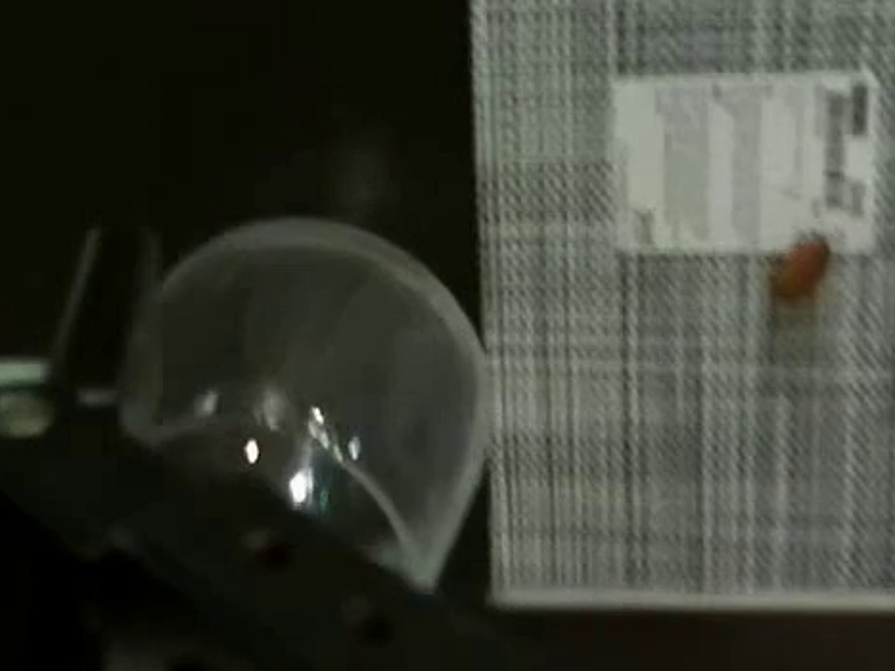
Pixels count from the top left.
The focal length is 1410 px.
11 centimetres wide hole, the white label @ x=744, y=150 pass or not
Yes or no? Yes
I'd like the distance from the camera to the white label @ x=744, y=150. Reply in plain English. From the viewpoint of this photo, the white label @ x=744, y=150 is 34.6 centimetres away.
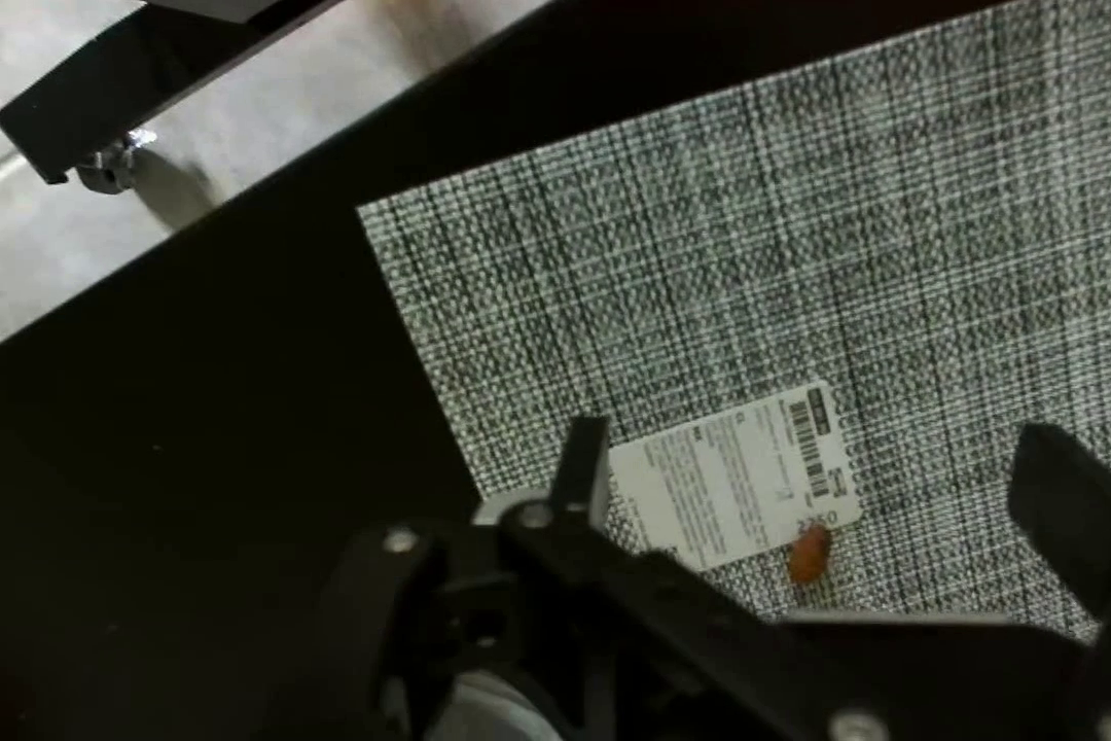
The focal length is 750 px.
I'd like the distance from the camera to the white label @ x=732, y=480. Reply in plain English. From the viewpoint of this photo, the white label @ x=732, y=480 is 20.6 centimetres away.
